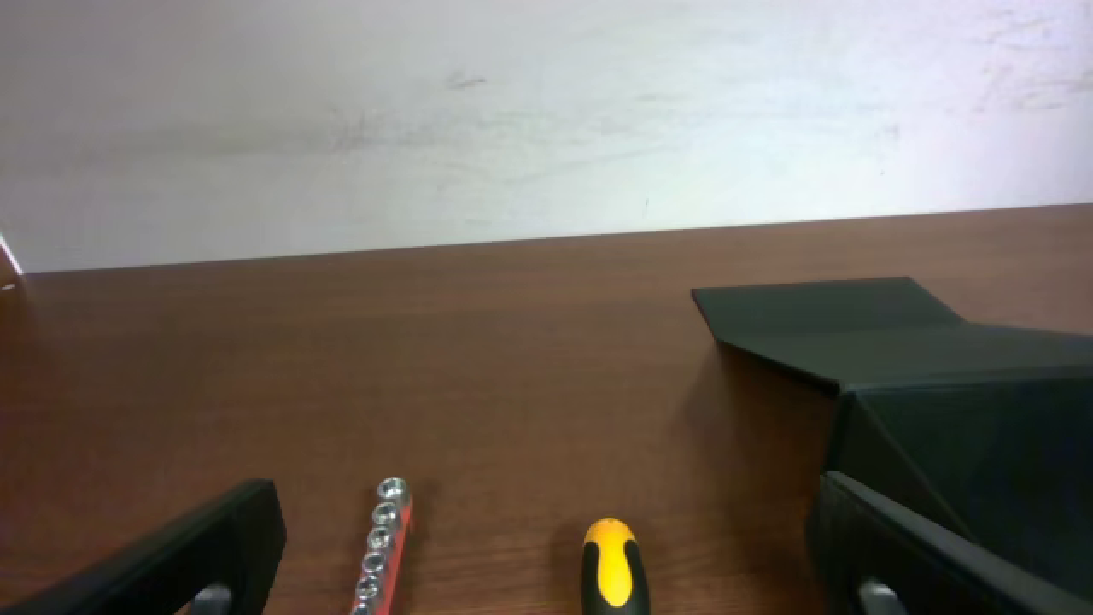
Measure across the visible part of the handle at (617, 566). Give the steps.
Physical size ~ 2.5 cm
Edge pixels: (583, 566), (641, 566)
Size in pixels = 641 - 583 = 58 px
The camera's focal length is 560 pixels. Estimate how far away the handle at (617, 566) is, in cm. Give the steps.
Distance = focal length * physical size / size in pixels = 560 * 2.5 / 58 = 24.1 cm
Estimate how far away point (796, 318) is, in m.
0.454
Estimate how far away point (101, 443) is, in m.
0.357
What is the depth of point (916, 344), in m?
0.379
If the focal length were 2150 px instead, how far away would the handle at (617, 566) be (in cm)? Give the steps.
Distance = focal length * physical size / size in pixels = 2150 * 2.5 / 58 = 92.7 cm
